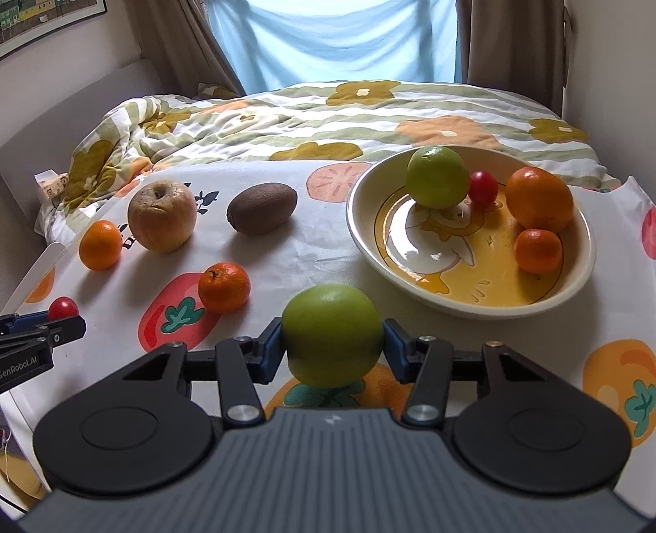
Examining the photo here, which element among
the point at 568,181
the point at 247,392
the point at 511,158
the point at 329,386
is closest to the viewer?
the point at 247,392

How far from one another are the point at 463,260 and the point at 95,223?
0.372 metres

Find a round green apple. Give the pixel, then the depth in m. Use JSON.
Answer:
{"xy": [332, 334], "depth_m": 0.116}

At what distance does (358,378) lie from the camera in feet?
0.408

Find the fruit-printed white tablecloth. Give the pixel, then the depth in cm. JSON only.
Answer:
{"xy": [312, 263], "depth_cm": 24.4}

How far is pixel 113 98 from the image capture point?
3.665 ft

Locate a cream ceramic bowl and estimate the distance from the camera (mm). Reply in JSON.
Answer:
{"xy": [582, 263], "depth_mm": 162}

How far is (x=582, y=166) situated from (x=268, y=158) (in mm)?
851

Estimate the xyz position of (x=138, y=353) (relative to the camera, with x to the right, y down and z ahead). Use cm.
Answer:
(-15.5, 8.2, 20.0)

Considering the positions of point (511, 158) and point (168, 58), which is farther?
point (168, 58)

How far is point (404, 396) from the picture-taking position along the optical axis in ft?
0.517

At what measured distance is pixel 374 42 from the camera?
50.21 inches

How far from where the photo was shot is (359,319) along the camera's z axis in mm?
120

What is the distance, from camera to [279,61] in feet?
4.737

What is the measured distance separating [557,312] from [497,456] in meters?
0.187

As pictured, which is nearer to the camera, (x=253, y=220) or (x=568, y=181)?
(x=253, y=220)

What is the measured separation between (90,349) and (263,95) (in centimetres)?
125.6

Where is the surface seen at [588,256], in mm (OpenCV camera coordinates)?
(182, 4, 160)

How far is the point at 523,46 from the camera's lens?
0.930m

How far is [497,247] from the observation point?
0.712 ft
